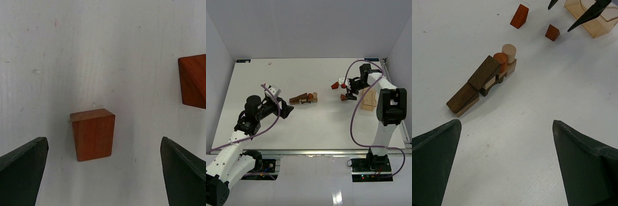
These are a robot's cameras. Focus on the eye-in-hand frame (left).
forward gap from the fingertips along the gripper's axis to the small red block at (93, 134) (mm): 16
